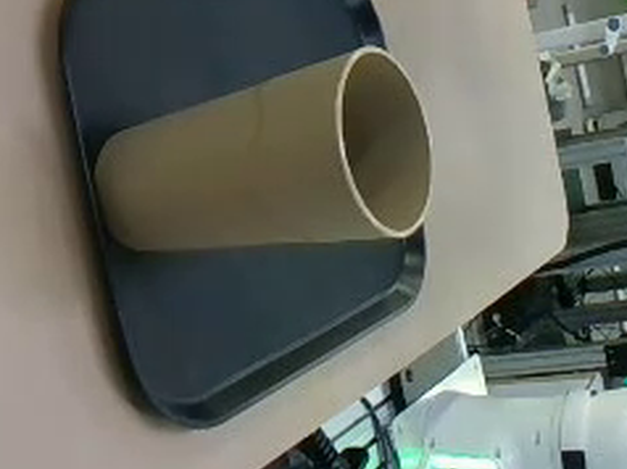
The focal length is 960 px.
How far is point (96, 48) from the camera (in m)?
0.465
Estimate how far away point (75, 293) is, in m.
0.433
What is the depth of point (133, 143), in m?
0.453
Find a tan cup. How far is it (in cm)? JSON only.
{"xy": [256, 156], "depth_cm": 41.3}
